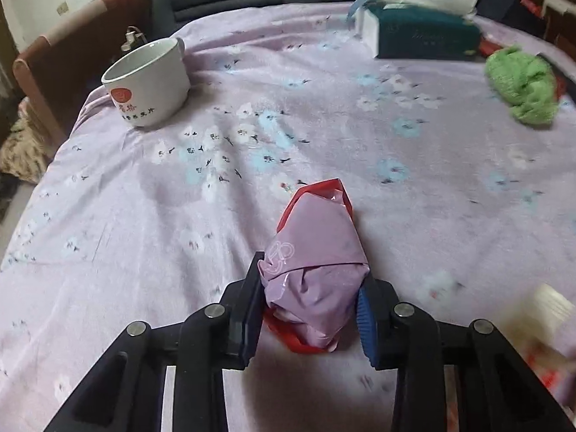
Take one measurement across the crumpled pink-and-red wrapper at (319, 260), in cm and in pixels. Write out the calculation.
Real size ≈ 3.8 cm
Opposite edges: (273, 238), (362, 281)
Apparent size = √((362 - 273)² + (281 - 238)²) = 99 px
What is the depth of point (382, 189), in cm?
16.3
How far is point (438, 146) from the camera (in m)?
0.183
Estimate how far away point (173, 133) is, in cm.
21.0
